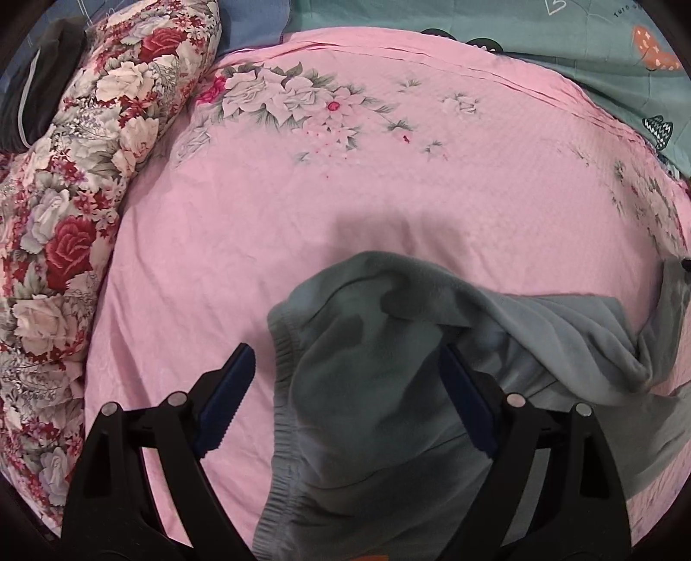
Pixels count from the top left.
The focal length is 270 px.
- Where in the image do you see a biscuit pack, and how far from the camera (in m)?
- I don't see a biscuit pack.
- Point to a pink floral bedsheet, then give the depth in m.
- (302, 206), 0.209 metres
